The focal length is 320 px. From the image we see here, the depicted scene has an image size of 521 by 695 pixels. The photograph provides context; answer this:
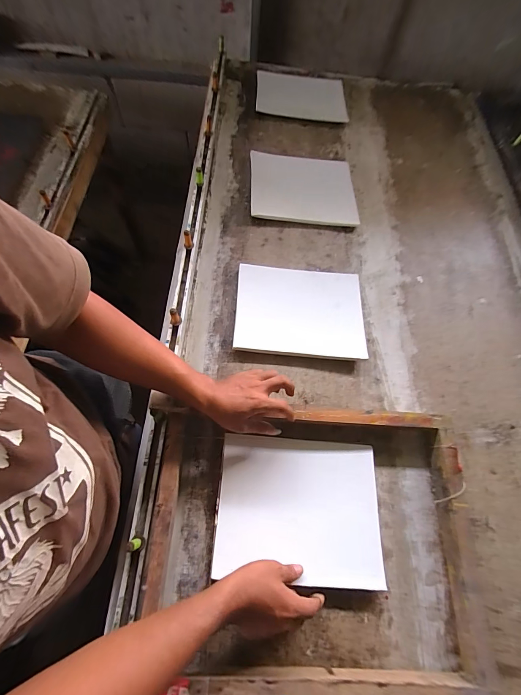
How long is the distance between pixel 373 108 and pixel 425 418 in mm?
913

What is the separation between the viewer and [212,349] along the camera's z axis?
2.158 feet

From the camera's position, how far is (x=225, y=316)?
686 mm

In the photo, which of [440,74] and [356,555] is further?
[440,74]

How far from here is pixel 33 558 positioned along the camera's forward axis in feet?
1.020

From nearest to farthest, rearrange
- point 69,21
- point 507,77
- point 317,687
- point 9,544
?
1. point 9,544
2. point 317,687
3. point 69,21
4. point 507,77

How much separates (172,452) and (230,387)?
0.142 meters

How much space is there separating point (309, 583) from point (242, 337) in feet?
1.420

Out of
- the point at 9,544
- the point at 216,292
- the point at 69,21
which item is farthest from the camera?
the point at 69,21

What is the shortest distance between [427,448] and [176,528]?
1.535ft

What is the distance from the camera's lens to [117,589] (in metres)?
0.464

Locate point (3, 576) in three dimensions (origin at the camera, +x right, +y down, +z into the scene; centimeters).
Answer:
(-22.3, 19.9, 28.2)

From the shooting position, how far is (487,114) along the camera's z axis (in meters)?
0.953

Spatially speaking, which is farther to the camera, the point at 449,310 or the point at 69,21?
the point at 69,21

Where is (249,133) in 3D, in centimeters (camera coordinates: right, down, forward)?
(-3.1, -58.4, 88.6)

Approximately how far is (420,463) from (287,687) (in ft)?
1.271

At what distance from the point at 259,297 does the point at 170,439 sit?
1.119 ft

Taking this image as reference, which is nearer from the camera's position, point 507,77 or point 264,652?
point 264,652

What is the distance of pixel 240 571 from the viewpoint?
441 mm

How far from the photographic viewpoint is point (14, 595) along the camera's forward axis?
297 millimetres

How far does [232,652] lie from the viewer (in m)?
0.470

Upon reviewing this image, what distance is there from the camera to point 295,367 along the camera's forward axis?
0.652m

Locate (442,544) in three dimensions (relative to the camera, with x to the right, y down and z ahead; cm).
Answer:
(30.5, 33.0, 54.6)
